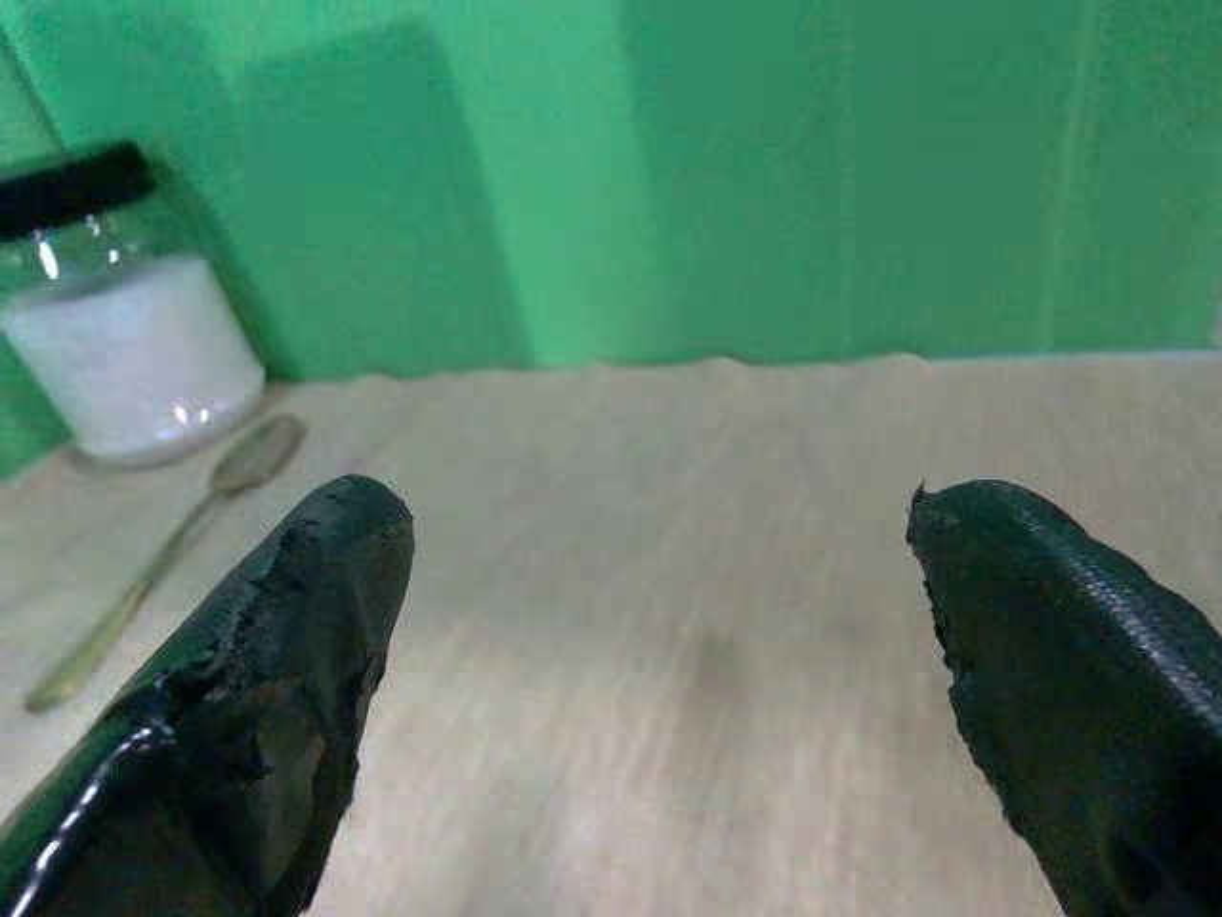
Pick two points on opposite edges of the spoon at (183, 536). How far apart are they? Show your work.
Physical span ≈ 19.2 cm
Opposite edges: (26, 708), (294, 417)
Apparent span = √((294 − 26)² + (708 − 417)²) = 396 px
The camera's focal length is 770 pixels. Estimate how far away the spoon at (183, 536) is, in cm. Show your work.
Distance = focal length × physical span ÷ apparent span = 770 × 19.2 ÷ 396 = 37.3 cm
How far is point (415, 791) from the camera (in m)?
0.213
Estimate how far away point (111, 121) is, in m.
0.435
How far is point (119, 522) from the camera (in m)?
0.389
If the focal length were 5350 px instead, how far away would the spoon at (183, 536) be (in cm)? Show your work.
Distance = focal length × physical span ÷ apparent span = 5350 × 19.2 ÷ 396 = 259.4 cm
